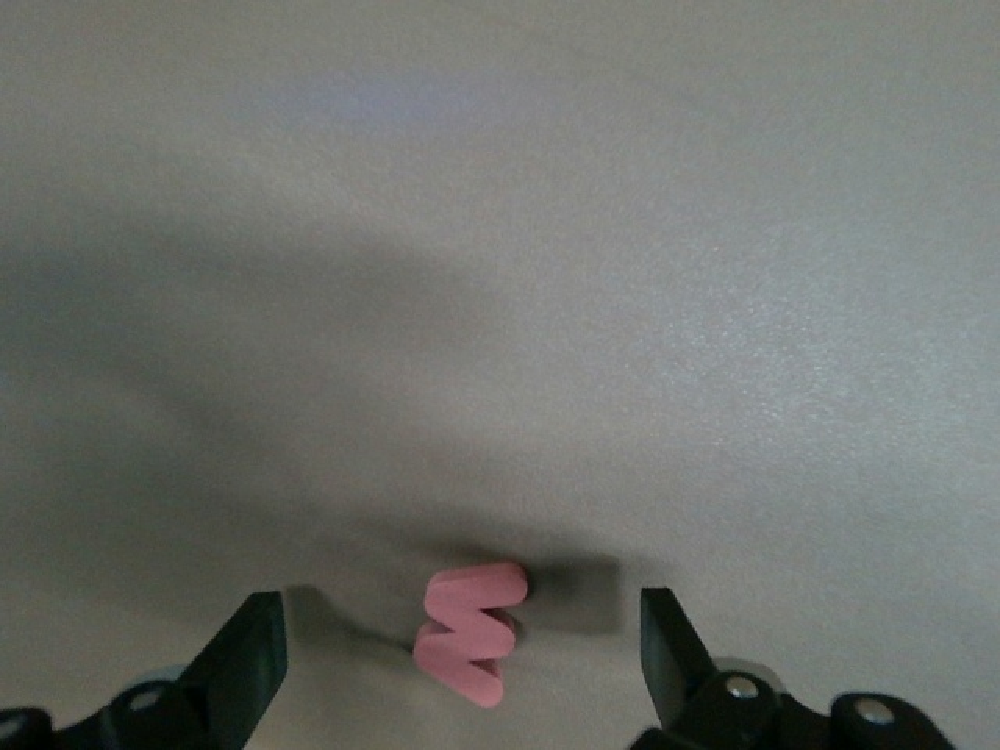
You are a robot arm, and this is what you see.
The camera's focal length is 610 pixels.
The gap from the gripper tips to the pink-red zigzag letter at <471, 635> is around 14 millimeters.
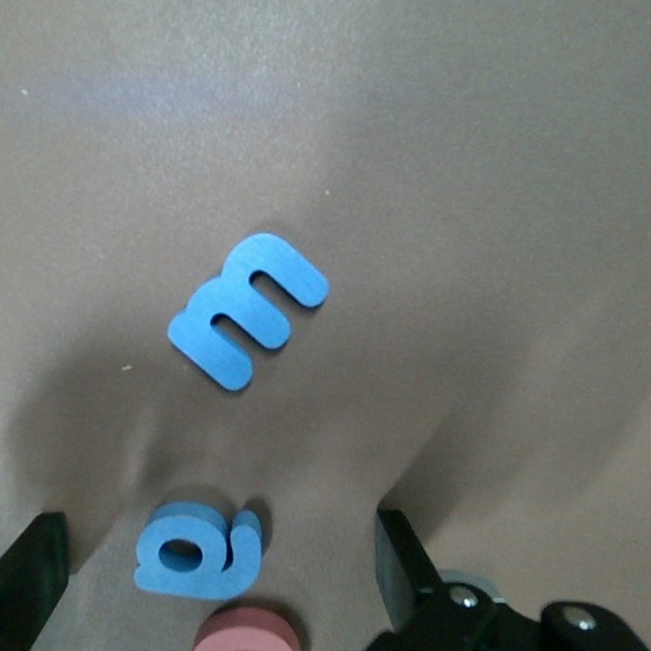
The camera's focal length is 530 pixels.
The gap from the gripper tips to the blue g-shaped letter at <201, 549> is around 18 millimeters.
